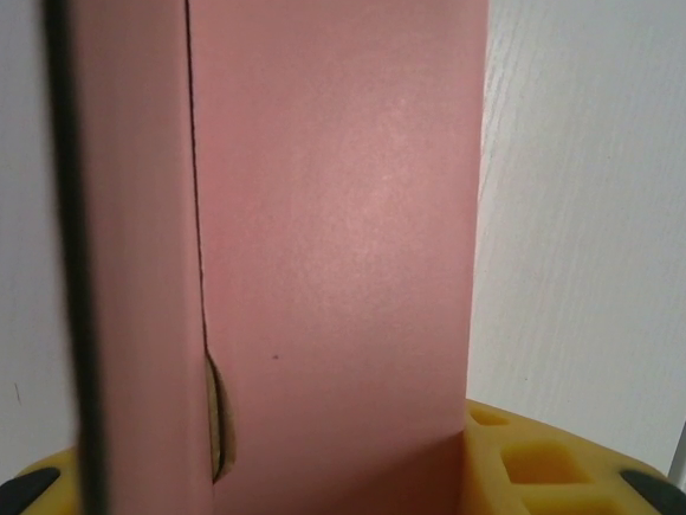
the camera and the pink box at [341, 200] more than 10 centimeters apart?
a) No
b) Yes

a

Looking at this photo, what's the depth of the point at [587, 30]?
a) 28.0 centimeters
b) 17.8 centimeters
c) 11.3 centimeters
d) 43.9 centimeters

b

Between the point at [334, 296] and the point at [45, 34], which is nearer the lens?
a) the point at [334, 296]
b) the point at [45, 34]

a

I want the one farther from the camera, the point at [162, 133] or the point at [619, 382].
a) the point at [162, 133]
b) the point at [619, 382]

b

